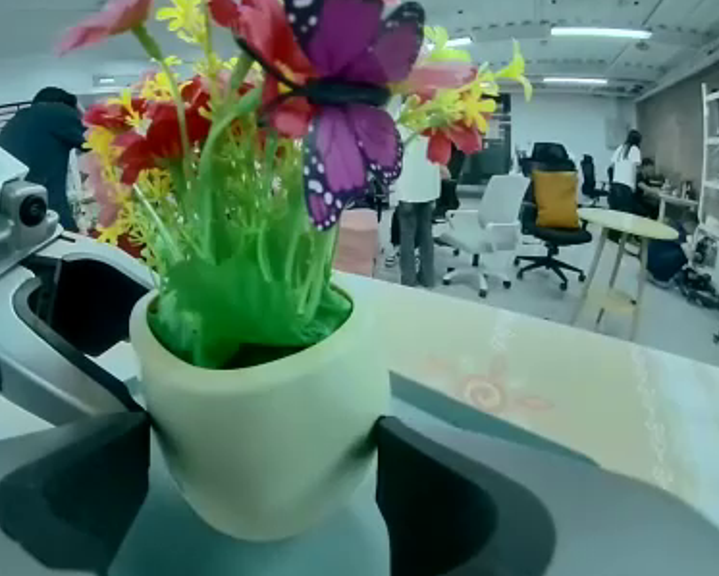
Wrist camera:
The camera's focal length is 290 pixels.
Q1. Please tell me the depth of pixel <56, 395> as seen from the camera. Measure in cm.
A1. roughly 6 centimeters

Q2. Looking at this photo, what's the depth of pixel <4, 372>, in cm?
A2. roughly 5 centimeters

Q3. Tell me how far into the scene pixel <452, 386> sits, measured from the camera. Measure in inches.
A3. roughly 10 inches

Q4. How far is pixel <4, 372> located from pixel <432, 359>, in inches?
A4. roughly 12 inches

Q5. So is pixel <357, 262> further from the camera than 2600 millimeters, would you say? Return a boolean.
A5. false

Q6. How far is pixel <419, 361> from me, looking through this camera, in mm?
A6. roughly 293 millimeters

